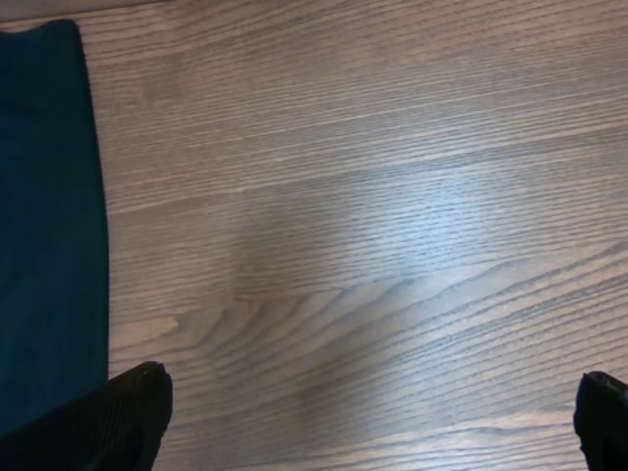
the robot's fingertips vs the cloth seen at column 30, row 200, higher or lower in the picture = Lower.
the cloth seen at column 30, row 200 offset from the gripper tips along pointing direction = 9 inches.
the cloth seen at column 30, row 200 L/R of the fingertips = Left.
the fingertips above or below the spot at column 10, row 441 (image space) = Above.
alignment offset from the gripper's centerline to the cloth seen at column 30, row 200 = 10 inches left, then 2 inches down.
